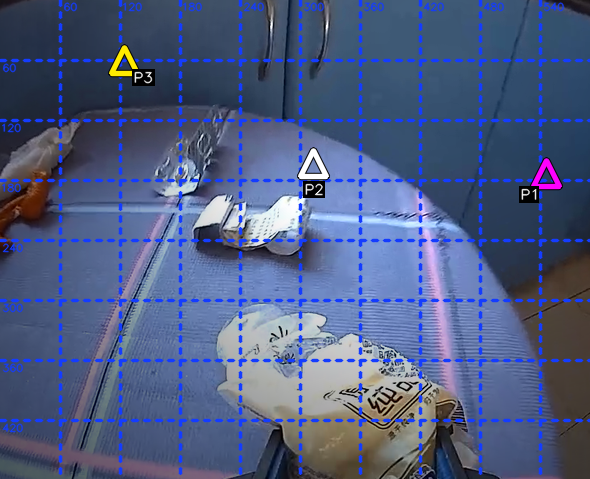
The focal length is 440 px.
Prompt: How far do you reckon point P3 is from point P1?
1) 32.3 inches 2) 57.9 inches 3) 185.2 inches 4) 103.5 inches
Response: 1)

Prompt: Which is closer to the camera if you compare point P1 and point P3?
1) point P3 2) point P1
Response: 1)

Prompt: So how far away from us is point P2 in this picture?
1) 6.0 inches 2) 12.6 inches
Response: 2)

